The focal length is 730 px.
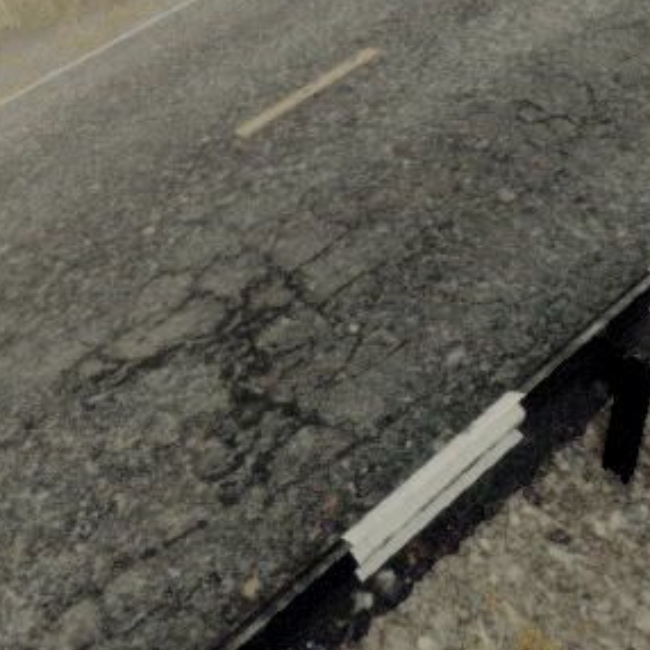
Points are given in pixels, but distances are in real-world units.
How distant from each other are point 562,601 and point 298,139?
13.8ft

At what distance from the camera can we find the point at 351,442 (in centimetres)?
423

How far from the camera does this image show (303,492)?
159 inches

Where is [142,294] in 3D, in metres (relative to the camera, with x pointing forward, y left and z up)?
(5.26, 1.39, 0.23)

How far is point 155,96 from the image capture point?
7.51 m

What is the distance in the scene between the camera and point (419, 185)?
5722mm

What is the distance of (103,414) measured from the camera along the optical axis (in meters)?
4.52

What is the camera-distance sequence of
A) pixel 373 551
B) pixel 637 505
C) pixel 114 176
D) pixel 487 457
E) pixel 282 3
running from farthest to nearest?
pixel 282 3 > pixel 114 176 > pixel 637 505 > pixel 487 457 > pixel 373 551

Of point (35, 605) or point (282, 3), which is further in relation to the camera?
point (282, 3)

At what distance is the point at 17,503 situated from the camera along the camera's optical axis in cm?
413

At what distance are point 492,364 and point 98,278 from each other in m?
2.94

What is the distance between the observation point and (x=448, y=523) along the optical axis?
3923mm

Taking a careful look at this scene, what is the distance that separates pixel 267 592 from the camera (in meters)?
3.69

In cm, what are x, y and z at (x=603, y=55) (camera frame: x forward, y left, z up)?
(660, -228, 230)

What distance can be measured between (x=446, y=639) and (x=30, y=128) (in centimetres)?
663

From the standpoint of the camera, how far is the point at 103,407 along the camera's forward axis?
4.56 meters

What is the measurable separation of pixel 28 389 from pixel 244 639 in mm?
2743

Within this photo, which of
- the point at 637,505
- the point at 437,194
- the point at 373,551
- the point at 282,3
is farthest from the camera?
the point at 282,3

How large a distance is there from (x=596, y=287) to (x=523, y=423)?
5.23 ft

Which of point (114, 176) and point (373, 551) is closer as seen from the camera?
point (373, 551)

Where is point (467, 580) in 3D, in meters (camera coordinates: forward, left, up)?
(3.78, -0.65, -1.25)

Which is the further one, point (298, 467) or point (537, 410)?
point (298, 467)

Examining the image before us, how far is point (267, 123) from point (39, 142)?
256cm
